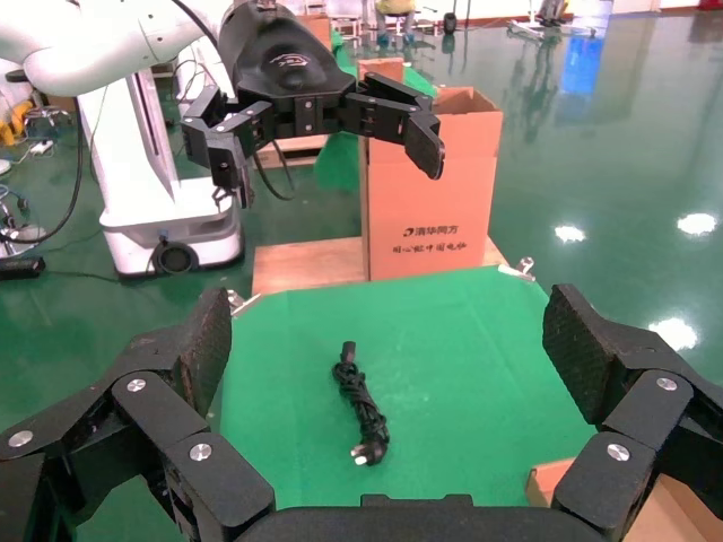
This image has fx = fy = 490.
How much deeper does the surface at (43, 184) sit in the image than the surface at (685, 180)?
about 1.5 feet
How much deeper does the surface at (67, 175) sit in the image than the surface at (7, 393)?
about 4.7 feet
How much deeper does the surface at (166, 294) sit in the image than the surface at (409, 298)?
about 4.0 feet
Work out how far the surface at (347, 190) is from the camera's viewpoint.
about 9.5 feet
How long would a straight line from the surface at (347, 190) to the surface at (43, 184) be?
about 6.2 feet
